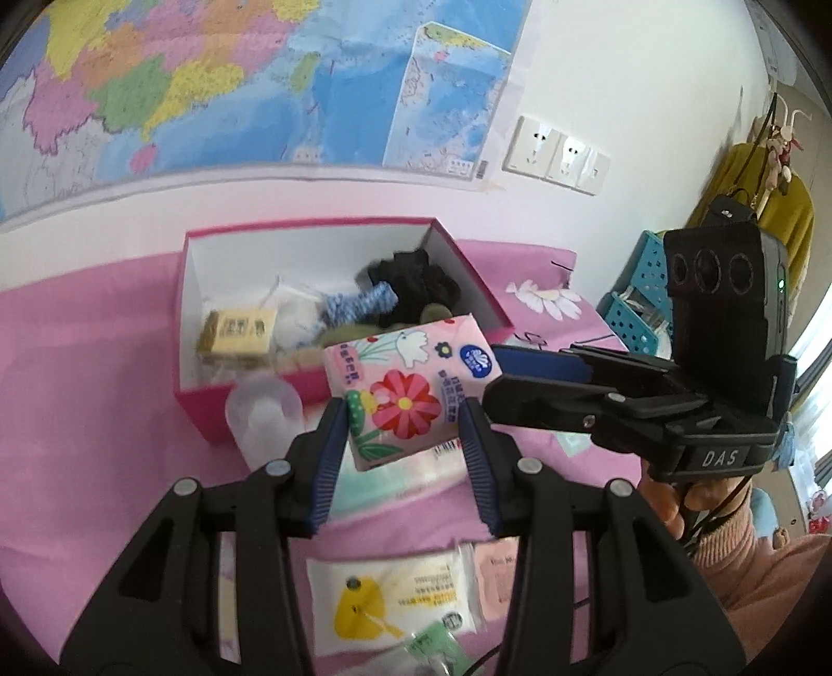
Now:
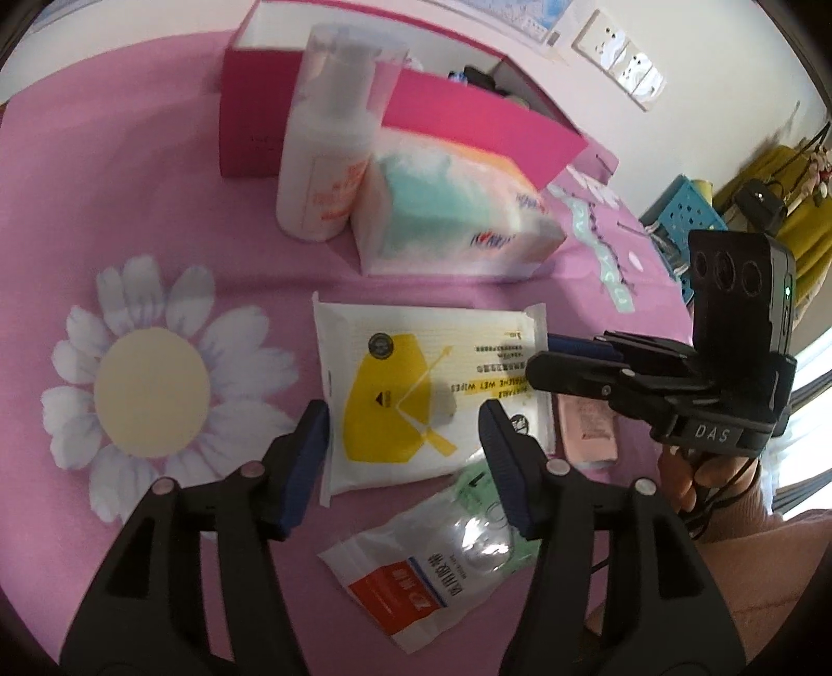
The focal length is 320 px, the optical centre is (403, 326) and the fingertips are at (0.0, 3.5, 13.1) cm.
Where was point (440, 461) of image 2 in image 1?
[394, 640]
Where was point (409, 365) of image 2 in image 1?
[371, 591]
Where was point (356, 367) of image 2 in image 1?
[339, 595]
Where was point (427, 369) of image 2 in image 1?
[382, 593]
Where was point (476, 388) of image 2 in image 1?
[415, 601]
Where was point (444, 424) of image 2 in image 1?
[395, 620]
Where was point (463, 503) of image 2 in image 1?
[412, 653]
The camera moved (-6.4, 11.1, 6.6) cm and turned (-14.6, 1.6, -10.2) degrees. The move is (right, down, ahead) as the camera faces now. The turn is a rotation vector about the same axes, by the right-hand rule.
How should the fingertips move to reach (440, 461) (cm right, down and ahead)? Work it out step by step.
In image 1: (394, 640)
Lens distortion: too large to triangulate
Estimated depth ≈ 13.2 cm
Right of the camera ≈ 1.6 cm
Down from the camera ≈ 6.0 cm
Offset = (right, down, depth) − fingertips = (1.6, 6.0, 13.2) − (0.0, 3.5, 13.1) = (1.6, 2.5, 0.1) cm
Would closing now pinch that exact spot? no
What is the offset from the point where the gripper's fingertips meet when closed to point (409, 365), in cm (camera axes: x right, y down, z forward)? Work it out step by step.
In image 1: (371, 591)
Lens distortion: too large to triangulate
Estimated depth ≈ 13.3 cm
Right of the camera = (x − centre x) × depth ÷ focal length = (409 − 403) × 13.3 ÷ 320 = 0.2 cm
Down from the camera = (y − centre y) × depth ÷ focal length = (365 − 326) × 13.3 ÷ 320 = 1.6 cm
Offset = (right, down, depth) − fingertips = (0.2, 1.6, 13.3) − (0.0, 3.5, 13.1) = (0.2, -1.9, 0.2) cm
Would closing now pinch that exact spot? maybe
